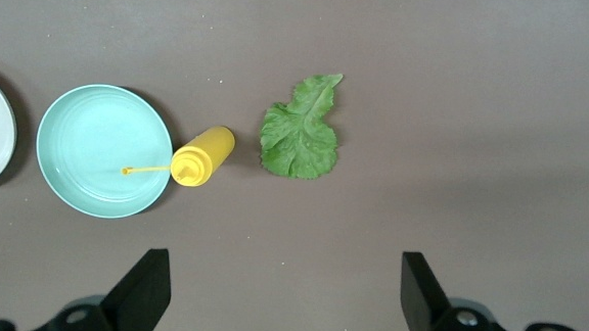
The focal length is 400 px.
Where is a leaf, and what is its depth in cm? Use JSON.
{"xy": [298, 143], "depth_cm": 57.7}
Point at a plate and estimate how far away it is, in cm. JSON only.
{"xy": [100, 130], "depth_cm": 58.3}
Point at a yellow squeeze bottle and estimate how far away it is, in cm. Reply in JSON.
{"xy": [195, 160], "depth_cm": 43.9}
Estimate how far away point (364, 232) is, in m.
0.607
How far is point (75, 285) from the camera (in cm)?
62.9
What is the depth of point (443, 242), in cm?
60.8
